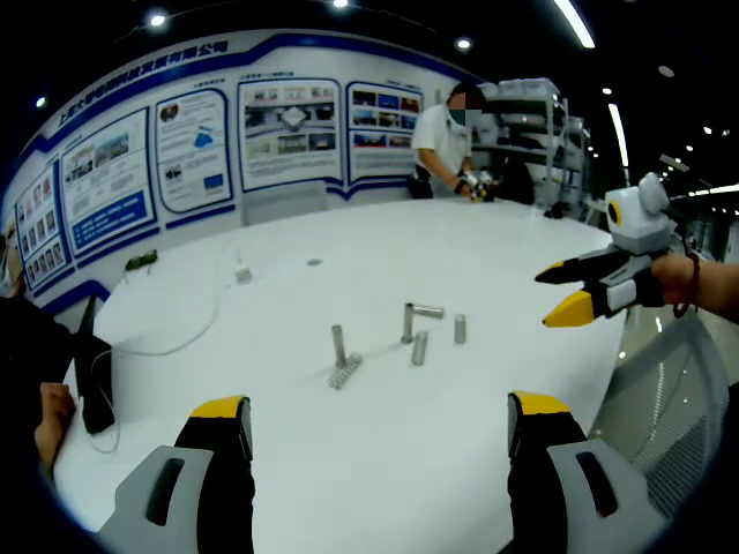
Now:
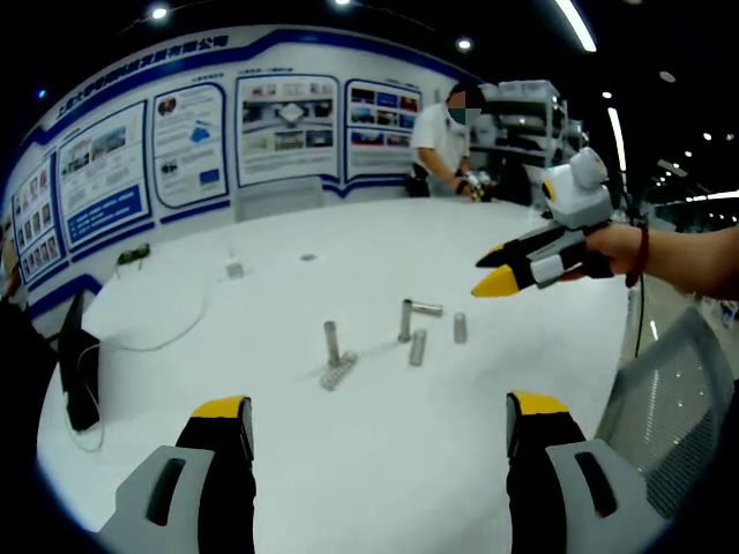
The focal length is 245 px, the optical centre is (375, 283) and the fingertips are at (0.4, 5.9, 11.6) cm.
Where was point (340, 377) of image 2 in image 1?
[346, 377]
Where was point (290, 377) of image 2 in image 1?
[299, 379]
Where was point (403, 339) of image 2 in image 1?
[406, 341]
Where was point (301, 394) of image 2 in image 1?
[309, 394]
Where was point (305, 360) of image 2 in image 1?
[312, 362]
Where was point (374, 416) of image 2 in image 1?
[379, 413]
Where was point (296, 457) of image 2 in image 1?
[304, 453]
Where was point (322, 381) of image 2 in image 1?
[330, 381]
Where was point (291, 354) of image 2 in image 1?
[299, 357]
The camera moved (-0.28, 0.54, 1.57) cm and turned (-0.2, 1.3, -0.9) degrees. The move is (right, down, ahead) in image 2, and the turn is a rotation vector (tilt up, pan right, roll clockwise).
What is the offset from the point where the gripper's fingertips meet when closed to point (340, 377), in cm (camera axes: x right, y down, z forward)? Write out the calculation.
Same point in image 1: (346, 377)
Lens distortion: small
With the camera's turn undone = (346, 377) rotated by (0.2, -1.3, 0.9) degrees = (339, 376)
Parallax in x = 339 − 340 = -1 px, too small to triangulate
Depth ≈ 25.3 cm
Right of the camera ≈ -3.8 cm
Down from the camera ≈ 10.3 cm
Offset = (right, down, depth) − fingertips = (-3.8, 10.3, 25.3) − (0.4, 5.9, 11.6) = (-4.2, 4.4, 13.7) cm
Between the fingers? no
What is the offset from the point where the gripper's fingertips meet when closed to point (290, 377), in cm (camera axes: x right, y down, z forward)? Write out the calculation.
Same point in image 1: (299, 379)
Lens distortion: small
With the camera's turn undone = (299, 379) rotated by (0.2, -1.3, 0.9) degrees = (291, 377)
Parallax in x = 291 − 290 = 1 px, too small to triangulate
Depth ≈ 24.8 cm
Right of the camera ≈ -9.5 cm
Down from the camera ≈ 10.6 cm
Offset = (right, down, depth) − fingertips = (-9.5, 10.6, 24.8) − (0.4, 5.9, 11.6) = (-9.9, 4.7, 13.2) cm
Between the fingers? no
